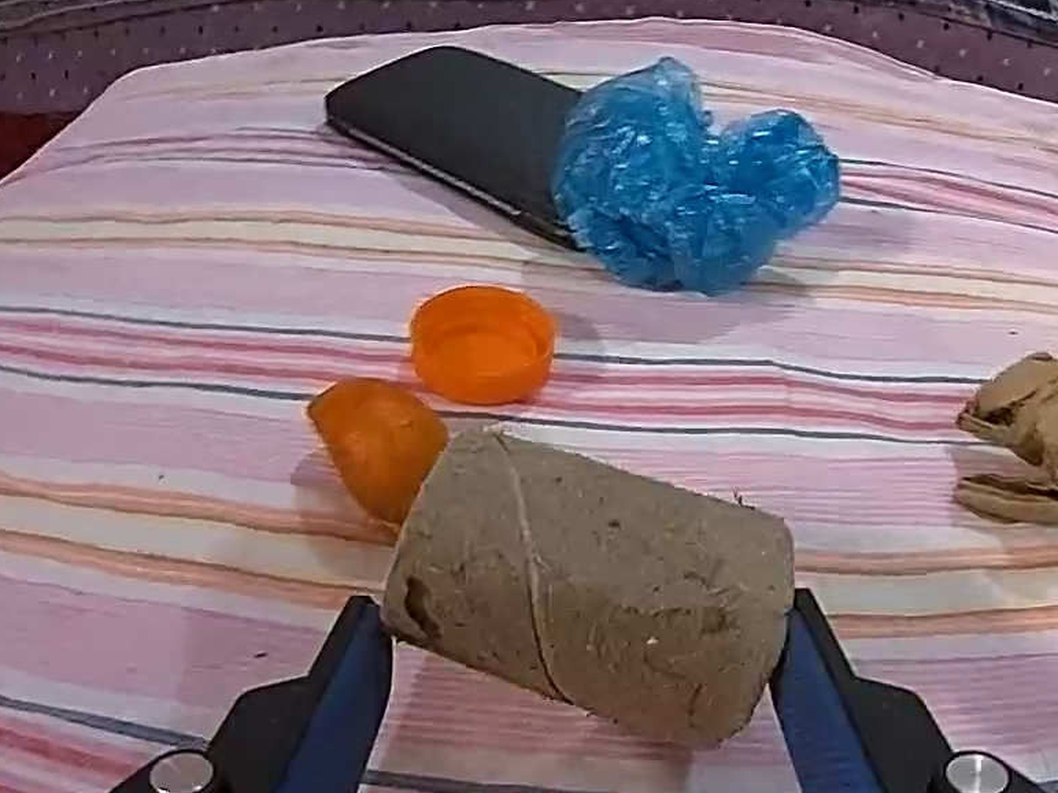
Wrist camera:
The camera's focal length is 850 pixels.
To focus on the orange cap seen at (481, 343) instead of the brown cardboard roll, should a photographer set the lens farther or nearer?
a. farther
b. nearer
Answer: a
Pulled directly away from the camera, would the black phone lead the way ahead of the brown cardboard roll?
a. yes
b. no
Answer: a
